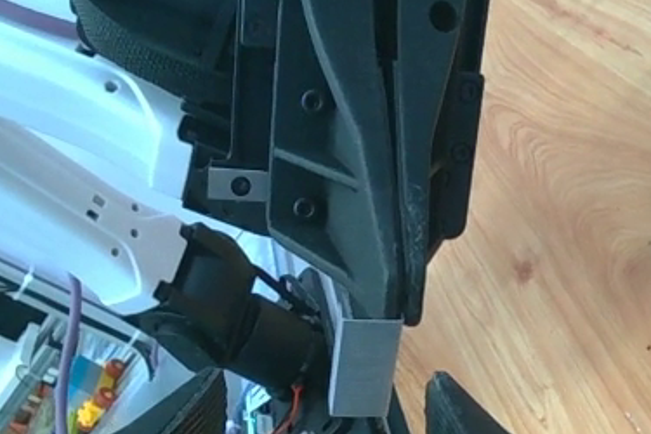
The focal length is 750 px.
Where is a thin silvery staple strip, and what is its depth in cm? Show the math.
Pixel: (367, 367)
Edge pixels: (332, 366), (394, 370)
Size in the image = √((394 − 332)² + (370 − 366)²) = 62 px
Physical size ≈ 1.3 cm
Distance = focal length × physical size ÷ size in the image = 750 × 1.3 ÷ 62 = 15.7 cm
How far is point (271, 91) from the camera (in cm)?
22.3
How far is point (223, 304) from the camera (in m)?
0.52
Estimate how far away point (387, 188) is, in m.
0.16
